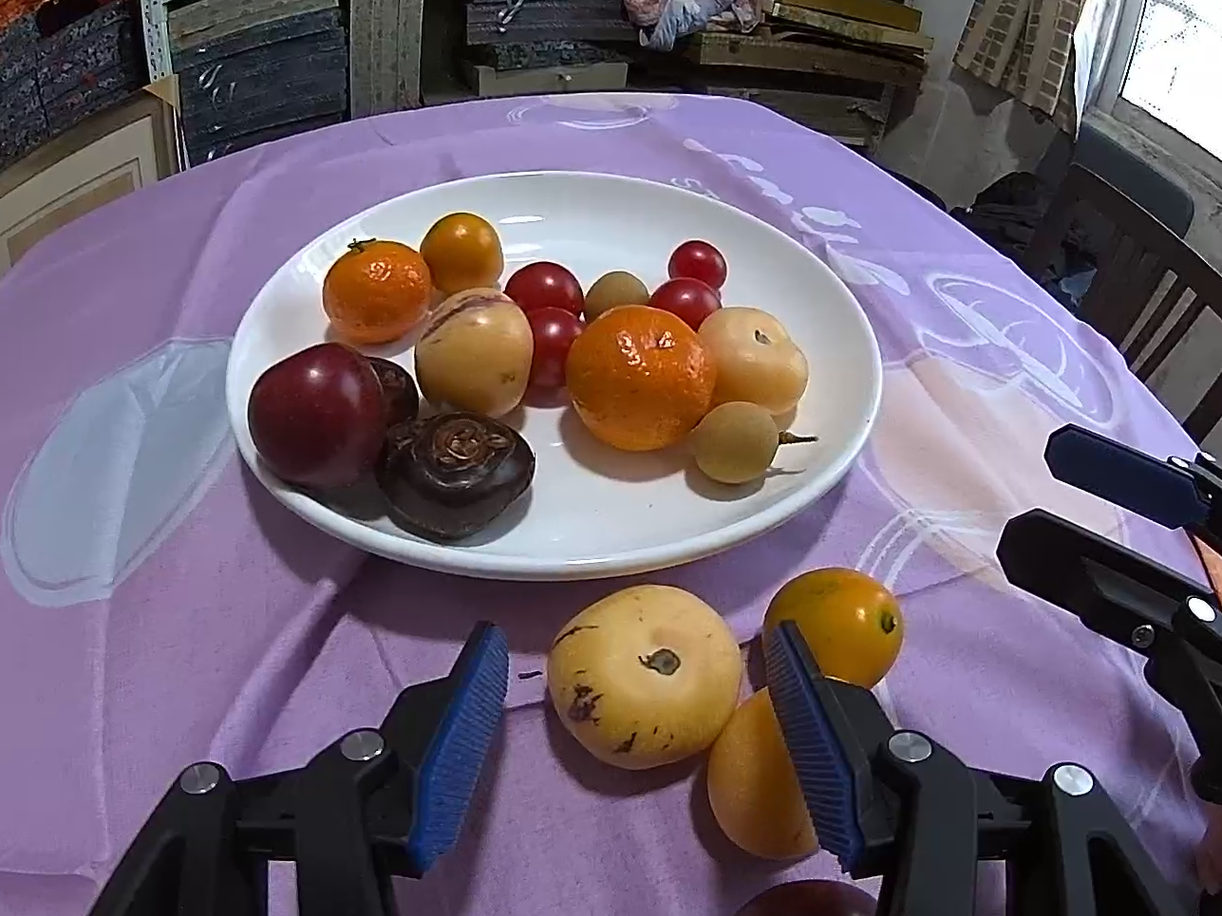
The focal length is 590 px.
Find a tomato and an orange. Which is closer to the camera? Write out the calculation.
Tomato: pixel (543, 285), depth ≈ 21.6 cm
Orange: pixel (638, 370), depth ≈ 17.3 cm
Depths: 17.3 < 21.6
Answer: orange
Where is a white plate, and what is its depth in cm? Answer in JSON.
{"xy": [596, 512], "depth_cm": 18.3}
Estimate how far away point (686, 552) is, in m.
0.14
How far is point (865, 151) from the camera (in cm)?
148.4
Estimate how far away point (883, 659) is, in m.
0.14
